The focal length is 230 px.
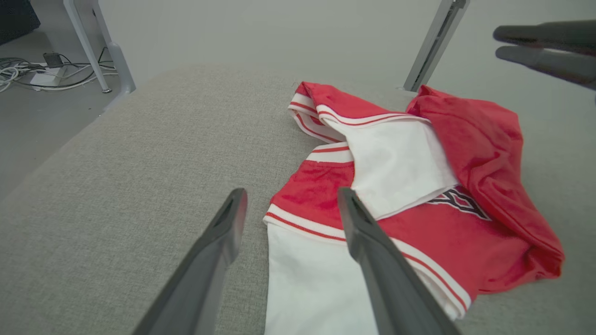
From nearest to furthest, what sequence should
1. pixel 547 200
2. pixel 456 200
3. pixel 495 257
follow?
pixel 495 257 < pixel 456 200 < pixel 547 200

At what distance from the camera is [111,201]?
0.620ft

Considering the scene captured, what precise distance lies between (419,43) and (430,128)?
56.3cm

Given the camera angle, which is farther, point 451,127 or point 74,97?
point 74,97

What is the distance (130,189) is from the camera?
7.78 inches

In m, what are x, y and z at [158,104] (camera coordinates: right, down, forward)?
(-0.184, -0.097, 0.296)

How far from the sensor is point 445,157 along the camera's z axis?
0.726ft

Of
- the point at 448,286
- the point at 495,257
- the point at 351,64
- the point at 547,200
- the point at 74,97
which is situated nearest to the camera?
the point at 448,286

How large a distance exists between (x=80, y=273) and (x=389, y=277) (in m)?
0.202

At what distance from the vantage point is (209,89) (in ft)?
1.085

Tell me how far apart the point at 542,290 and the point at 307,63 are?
0.720 m

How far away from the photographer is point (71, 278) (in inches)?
5.87

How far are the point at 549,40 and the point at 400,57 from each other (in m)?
0.607

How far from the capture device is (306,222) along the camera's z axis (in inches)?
7.03

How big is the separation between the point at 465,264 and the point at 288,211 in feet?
0.444

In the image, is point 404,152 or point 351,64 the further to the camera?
point 351,64

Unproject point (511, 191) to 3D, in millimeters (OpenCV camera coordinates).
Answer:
(183, 11, 190)

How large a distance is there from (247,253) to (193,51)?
2.563 ft

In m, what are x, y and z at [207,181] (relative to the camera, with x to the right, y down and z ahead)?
(-0.083, 0.003, 0.208)

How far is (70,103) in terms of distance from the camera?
94.0cm

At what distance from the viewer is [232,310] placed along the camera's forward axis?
145 mm

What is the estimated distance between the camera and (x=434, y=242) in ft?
0.560

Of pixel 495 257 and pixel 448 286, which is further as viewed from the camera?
pixel 495 257
